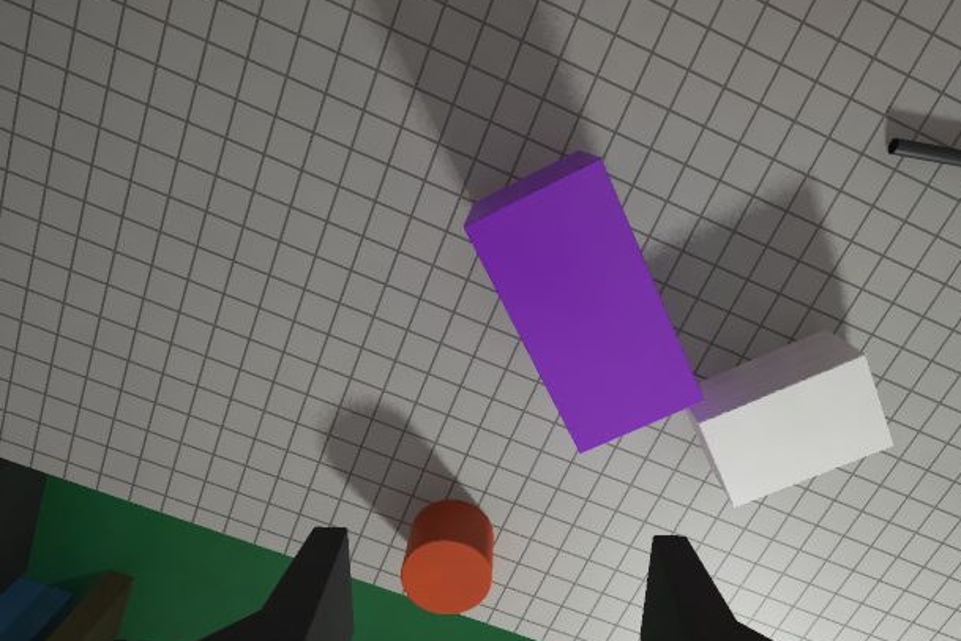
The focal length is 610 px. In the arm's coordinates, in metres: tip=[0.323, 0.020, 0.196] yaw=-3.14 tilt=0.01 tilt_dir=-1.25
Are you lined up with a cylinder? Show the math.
Cylinder: at (448, 558)
Going straight down, the gripper lands at: (503, 310)
Gap right in the image ≈ -0.019 m
Gap up in the image ≈ -0.101 m
Image right, in the arm's axes = (cos(yaw), sin(yaw)) = (cos(-3.14), sin(-3.14)) = (-1.000, -0.002)
Image up, in the arm's axes = (-sin(yaw), cos(yaw)) = (0.002, -1.000)
Move = gap right × image right + gap up × image up = -0.019 × (-1.000, -0.002) + (-0.101) × (0.002, -1.000) = (0.019, 0.101) m
New position = tip + move = (0.323, 0.020) + (0.019, 0.101) = (0.342, 0.121) m
Length of the move = √(0.019² + 0.101²) = 0.103 m
Lined up (within 0.02 m)? 0.103 ≥ 0.02, so no
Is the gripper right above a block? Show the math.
Block: at (583, 300)
Going straight down, the gripper lands at: (503, 310)
Gap right in the image ≈ 0.025 m
Gap up in the image ≈ 0.022 m
Image right, in the arm's axes = (cos(yaw), sin(yaw)) = (cos(-3.14), sin(-3.14)) = (-1.000, -0.002)
Image up, in the arm's axes = (-sin(yaw), cos(yaw)) = (0.002, -1.000)
Move = gap right × image right + gap up × image up = 0.025 × (-1.000, -0.002) + 0.022 × (0.002, -1.000) = (-0.025, -0.022) m
New position = tip + move = (0.323, 0.020) + (-0.025, -0.022) = (0.298, -0.002) m
Length of the move = √((-0.025)² + (-0.022)²) = 0.033 m
Lined up (within 0.02 m)? 0.033 ≥ 0.02, so no
